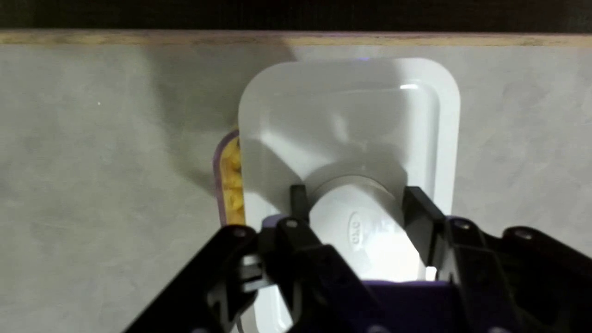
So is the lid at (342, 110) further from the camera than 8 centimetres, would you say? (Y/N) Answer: Y.
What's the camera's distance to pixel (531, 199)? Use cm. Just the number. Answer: 40.0
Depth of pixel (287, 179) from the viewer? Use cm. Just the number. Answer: 16.7
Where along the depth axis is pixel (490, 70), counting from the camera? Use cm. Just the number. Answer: 34.5
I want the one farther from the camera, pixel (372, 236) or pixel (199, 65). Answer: pixel (199, 65)
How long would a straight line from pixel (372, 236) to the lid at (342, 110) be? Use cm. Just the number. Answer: 6.2
